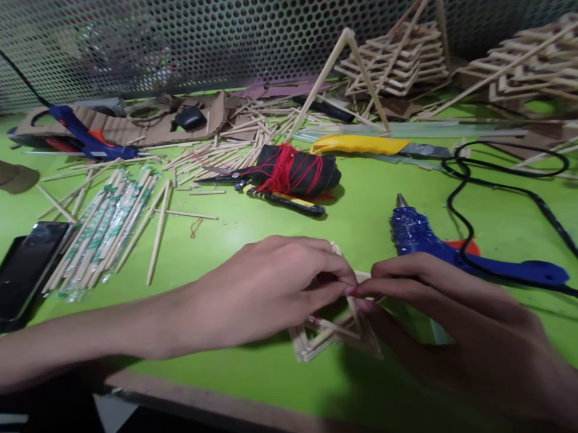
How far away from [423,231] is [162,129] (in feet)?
1.488

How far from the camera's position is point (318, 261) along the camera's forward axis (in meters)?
0.114

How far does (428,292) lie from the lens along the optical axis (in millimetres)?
129

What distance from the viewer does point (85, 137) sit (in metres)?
0.253

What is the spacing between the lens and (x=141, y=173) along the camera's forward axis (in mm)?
277

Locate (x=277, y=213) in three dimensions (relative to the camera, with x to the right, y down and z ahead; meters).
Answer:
(-0.017, -0.005, 0.254)

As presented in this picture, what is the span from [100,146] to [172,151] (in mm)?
120

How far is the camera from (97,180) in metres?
0.281

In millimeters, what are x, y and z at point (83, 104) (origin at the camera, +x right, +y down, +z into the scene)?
(-412, -303, 302)

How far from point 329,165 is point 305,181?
0.110 feet

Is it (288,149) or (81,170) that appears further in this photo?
(81,170)

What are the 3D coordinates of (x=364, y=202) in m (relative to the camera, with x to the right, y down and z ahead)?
(0.092, -0.023, 0.260)

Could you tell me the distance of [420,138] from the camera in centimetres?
28.5

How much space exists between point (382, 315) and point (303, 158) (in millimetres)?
191

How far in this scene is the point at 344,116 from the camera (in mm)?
307

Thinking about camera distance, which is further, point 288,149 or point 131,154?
point 131,154

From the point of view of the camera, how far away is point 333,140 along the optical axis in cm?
27.2

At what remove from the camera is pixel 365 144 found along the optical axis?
271 mm

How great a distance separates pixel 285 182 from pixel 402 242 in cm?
14.5

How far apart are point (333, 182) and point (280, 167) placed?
0.219 feet
